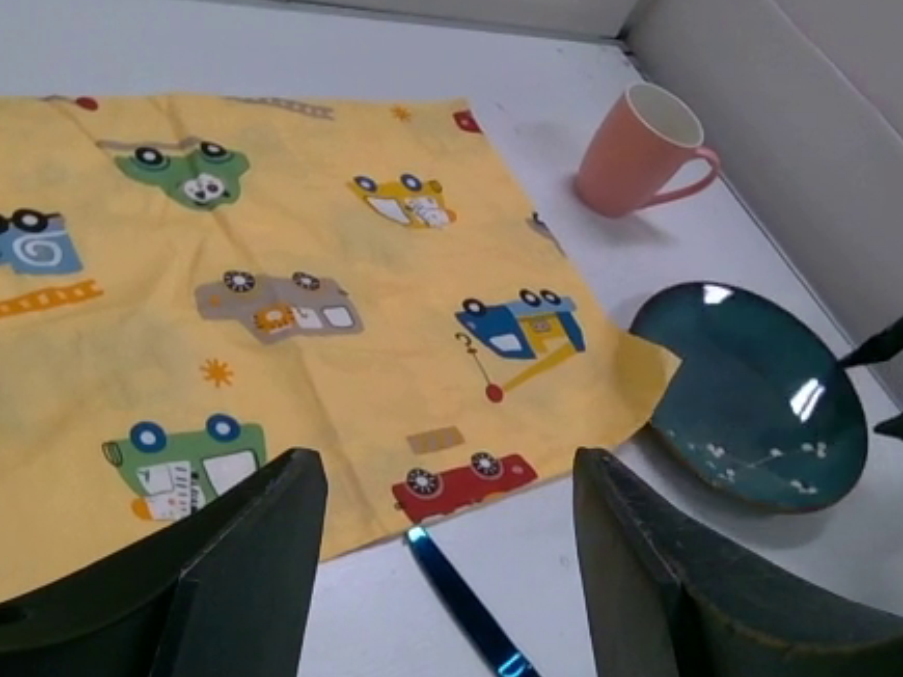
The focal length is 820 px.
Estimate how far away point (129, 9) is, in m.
0.622
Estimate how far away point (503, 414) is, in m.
0.553
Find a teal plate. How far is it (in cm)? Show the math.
Pixel: (762, 414)
Endpoints: (651, 300), (843, 492)
Size in the image = sqrt((843 - 651)**2 + (492 - 300)**2) = 272 px
True size ~ 21.3 cm
Distance from the camera = focal length * true size / size in the image = 820 * 21.3 / 272 = 64.2 cm
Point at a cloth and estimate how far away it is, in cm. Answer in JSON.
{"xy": [84, 308], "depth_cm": 45.6}
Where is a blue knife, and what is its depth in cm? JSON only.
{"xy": [466, 609], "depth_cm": 46.0}
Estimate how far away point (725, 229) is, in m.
0.844
